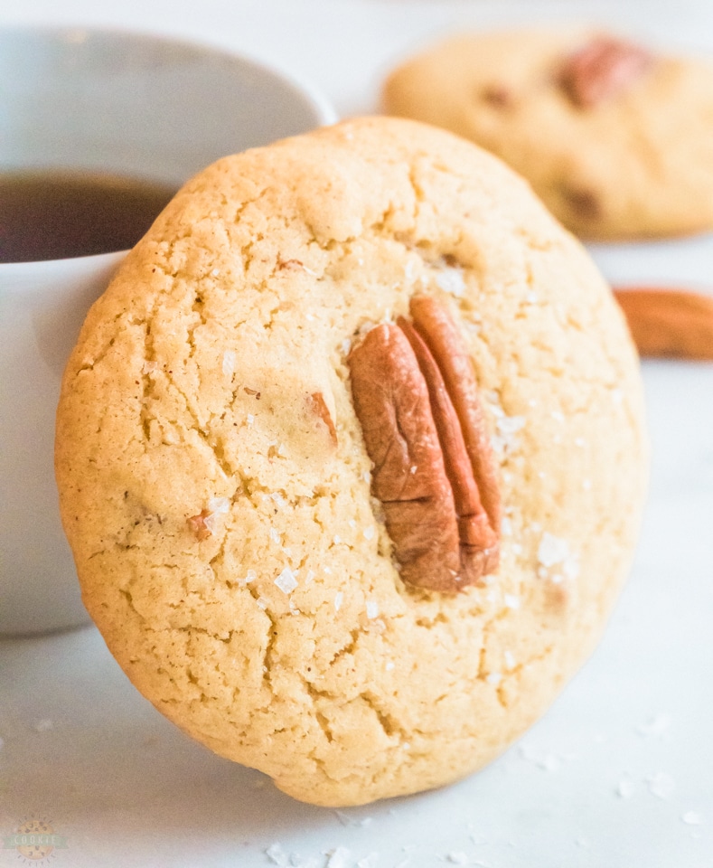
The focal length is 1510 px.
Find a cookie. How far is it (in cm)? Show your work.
Location: (354, 460)
Edge pixels: (338, 802), (370, 118)
Span in pixels = sqrt((370 - 338)^2 + (802 - 118)^2) = 685 px
Real span: about 7.3 cm
Depth = focal length * real span / span in pixels = 1510 * 7.3 / 685 = 16.1 cm
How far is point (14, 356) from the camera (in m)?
0.16
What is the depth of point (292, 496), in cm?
15.8
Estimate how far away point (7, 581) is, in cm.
17.6
